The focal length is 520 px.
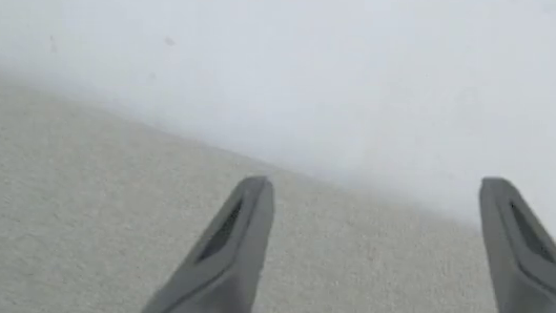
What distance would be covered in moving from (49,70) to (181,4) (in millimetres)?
190

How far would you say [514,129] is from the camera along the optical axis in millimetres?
466

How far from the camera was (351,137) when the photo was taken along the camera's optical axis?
53.2 cm

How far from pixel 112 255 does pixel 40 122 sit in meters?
0.169

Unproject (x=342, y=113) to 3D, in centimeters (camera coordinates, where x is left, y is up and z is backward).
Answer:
(-6.5, 4.3, -52.1)

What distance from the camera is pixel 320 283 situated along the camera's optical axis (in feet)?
1.208

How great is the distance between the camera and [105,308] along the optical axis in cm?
32.7

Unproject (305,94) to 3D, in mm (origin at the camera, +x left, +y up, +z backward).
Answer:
(-28, 63, -522)

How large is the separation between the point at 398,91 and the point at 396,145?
6.1 centimetres

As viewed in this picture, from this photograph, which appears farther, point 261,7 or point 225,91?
point 225,91

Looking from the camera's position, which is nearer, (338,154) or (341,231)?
(341,231)

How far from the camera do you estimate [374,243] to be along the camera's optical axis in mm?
413

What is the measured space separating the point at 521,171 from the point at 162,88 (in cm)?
38.3

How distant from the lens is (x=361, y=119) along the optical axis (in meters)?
0.517

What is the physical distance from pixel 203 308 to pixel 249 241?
0.017 metres

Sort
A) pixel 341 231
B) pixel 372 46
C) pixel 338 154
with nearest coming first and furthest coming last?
pixel 341 231
pixel 372 46
pixel 338 154

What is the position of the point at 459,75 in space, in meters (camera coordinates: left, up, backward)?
(-0.166, 0.076, -0.456)

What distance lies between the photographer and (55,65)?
0.608m

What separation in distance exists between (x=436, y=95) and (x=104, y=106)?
36.4cm

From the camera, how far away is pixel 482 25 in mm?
425

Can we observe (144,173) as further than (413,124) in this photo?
No

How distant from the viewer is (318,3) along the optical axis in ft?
1.529

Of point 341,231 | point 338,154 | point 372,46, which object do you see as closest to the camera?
point 341,231
